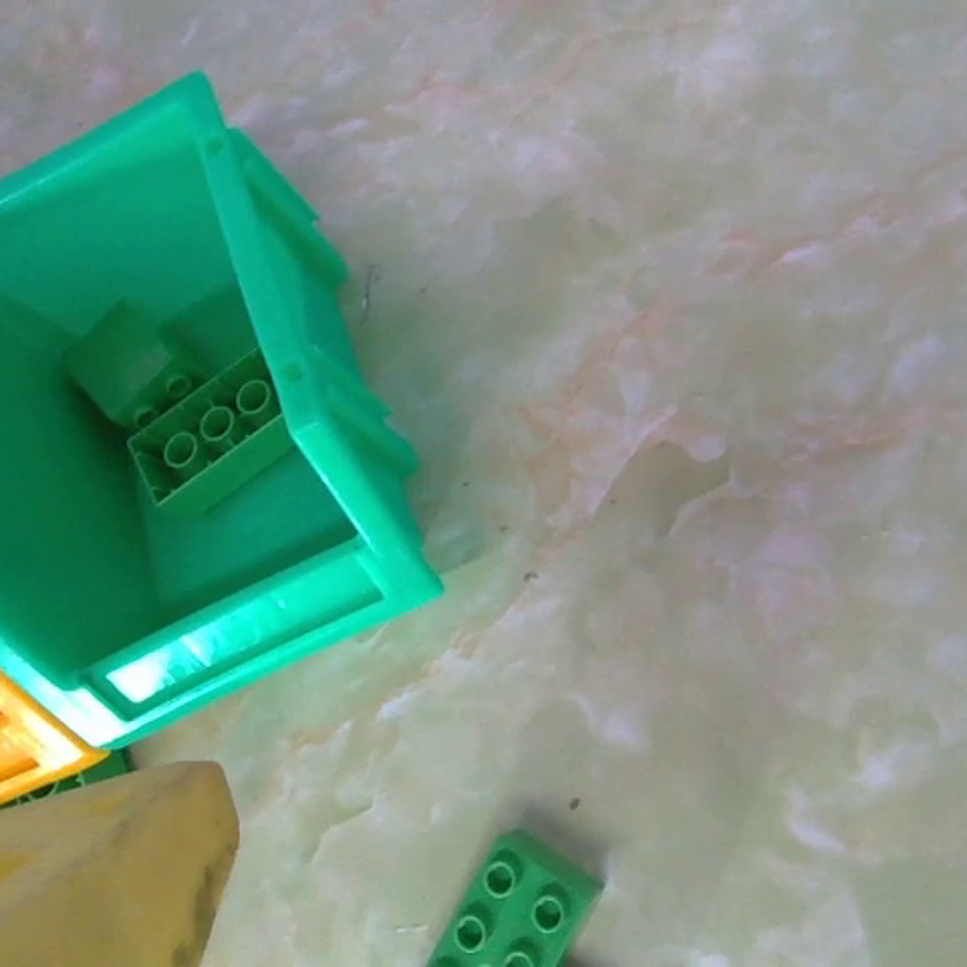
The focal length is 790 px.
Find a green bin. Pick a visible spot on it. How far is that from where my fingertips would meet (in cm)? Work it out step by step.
Where the fingertips would meet: pixel (614, 792), depth ≈ 9.3 cm
Green bin: pixel (293, 403), depth ≈ 20.7 cm
Forward = object depth - fingertip depth = 20.7 - 9.3 = 11.4 cm
Right of the fingertips ≈ -8.3 cm
Down from the fingertips ≈ -5.8 cm
Distance = √(forward² + right² + down²) = √(11.4² + (-8.3)² + (-5.8)²) = 15.2 cm
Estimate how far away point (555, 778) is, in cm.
24.1
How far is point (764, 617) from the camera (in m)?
0.240
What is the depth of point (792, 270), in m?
0.271
